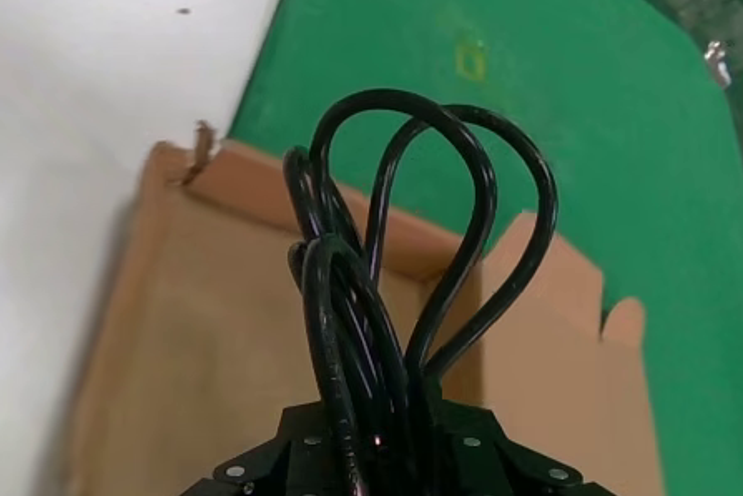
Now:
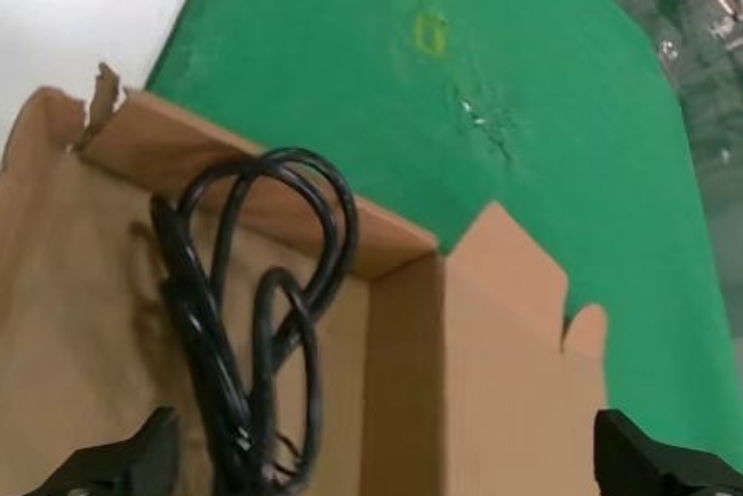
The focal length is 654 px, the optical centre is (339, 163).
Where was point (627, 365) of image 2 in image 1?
[668, 352]
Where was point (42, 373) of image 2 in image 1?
[168, 357]
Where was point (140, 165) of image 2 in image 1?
[231, 196]
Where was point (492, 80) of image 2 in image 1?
[531, 97]
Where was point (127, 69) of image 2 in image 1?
[215, 117]
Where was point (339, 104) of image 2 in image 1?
[390, 131]
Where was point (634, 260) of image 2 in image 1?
[675, 256]
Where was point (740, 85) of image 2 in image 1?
out of view
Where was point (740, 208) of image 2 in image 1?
out of view
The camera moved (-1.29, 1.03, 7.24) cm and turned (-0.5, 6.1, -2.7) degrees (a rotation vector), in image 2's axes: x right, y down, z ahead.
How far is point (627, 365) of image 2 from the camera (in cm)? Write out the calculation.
In image 1: (668, 352)
Lens distortion: small
Corrected for the turn = (668, 352) rotated by (0.5, -6.1, 2.7) degrees = (576, 350)
Parallax in x = 576 - 627 = -51 px
Pixels from centre = 576 - 339 = 237 px
Depth = (focal length · move right - pixels from centre · move ahead) / parallax = (654 · (-1.29) - 237 · 7.24) / (-51) = (-843.66 - 1715.88) / (-51) = -2559.54 / (-51) = 50.2 cm
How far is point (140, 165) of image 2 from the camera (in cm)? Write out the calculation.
In image 1: (231, 196)
Lens distortion: small
Corrected for the turn = (231, 196) rotated by (0.5, -6.1, 2.7) degrees = (157, 184)
Parallax in y = 184 - 165 = 19 px
Pixels from centre = 184 - 163 = 21 px
Depth = (focal length · move down - pixels from centre · move ahead) / parallax = (654 · 1.03 - 21 · 7.24) / 19 = (673.62 - 152.04) / 19 = 521.58 / 19 = 27.5 cm
